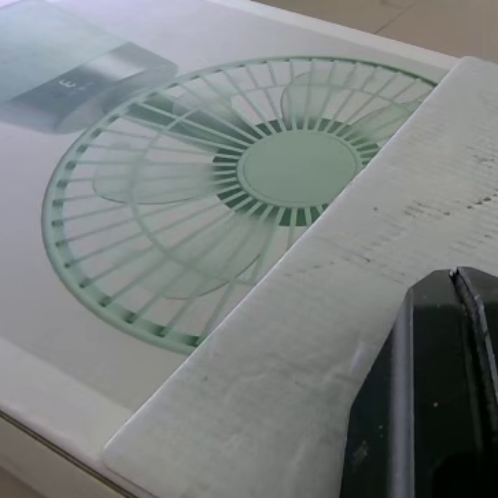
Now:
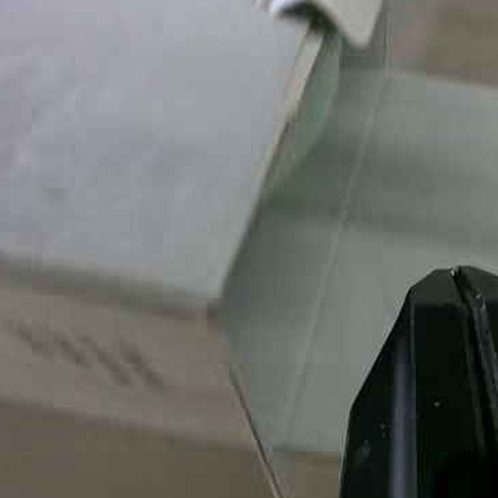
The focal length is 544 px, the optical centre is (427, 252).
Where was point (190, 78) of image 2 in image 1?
out of view
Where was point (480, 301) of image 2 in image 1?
on the gripper
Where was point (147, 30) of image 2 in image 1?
out of view
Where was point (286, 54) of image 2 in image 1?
out of view
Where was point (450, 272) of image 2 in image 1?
on the gripper
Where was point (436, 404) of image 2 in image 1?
on the gripper
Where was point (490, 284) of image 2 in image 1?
on the gripper
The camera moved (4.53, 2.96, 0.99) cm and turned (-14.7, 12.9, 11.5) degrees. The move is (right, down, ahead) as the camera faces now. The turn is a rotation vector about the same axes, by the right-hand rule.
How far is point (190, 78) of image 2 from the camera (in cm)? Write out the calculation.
Match in image 1: out of view, so can't triangulate
Estimated depth ≈ 8.8 cm
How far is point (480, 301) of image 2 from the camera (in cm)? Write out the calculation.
Match in image 1: it moves with the camera, so can't triangulate
Estimated depth ≈ 7.5 cm
